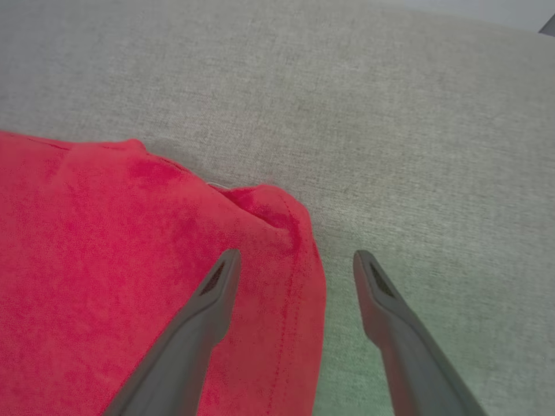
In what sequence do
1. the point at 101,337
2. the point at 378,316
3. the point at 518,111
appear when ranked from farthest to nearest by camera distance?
the point at 518,111
the point at 101,337
the point at 378,316

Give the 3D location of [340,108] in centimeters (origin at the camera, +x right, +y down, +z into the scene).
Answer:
(3.6, -5.6, 15.8)

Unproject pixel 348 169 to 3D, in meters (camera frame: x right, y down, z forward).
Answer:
(0.037, -0.020, 0.147)

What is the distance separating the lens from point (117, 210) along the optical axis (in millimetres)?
132

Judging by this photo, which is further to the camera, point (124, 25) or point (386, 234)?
point (124, 25)

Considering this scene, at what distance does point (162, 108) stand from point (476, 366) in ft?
0.66

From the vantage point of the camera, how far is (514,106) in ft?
0.51

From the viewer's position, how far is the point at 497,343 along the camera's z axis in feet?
0.40

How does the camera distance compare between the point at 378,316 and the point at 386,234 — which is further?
the point at 386,234

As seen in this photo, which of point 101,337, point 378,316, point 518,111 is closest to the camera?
point 378,316

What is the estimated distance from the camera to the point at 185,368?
0.212 ft

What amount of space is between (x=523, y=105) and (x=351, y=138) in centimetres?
10.8

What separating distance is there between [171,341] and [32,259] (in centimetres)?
10.6

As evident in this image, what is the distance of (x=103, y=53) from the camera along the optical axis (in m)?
0.17

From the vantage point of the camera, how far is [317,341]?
120mm

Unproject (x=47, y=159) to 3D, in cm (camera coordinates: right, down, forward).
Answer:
(-11.2, -2.4, 14.3)

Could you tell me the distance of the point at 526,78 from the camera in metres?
0.16

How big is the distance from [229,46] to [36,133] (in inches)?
4.62

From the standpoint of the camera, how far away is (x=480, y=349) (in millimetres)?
121

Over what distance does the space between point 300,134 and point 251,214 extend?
0.05 m

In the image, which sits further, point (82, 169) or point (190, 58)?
point (190, 58)

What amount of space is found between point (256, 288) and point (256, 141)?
0.247 feet

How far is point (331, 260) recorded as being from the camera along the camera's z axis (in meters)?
0.13
